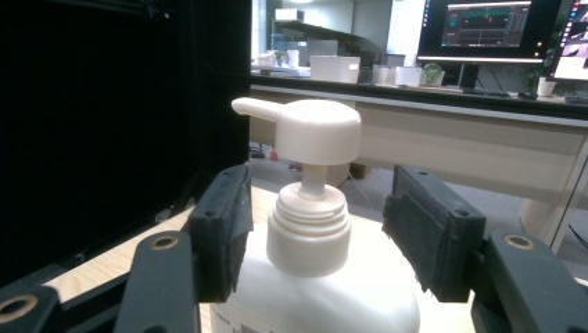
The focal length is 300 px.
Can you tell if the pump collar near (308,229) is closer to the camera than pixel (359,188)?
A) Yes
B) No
A)

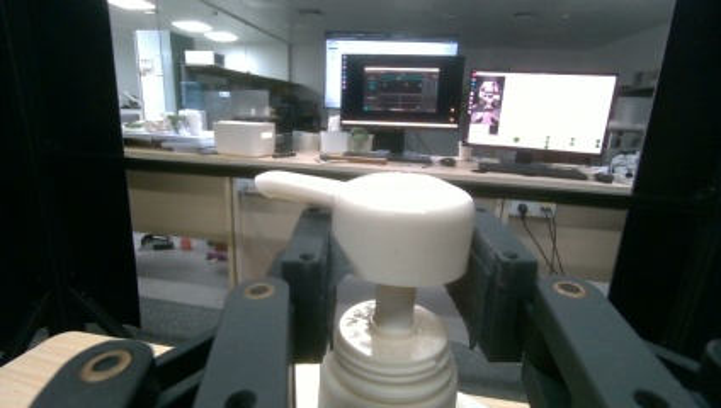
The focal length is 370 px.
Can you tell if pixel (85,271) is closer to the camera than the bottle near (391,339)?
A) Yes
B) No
B)

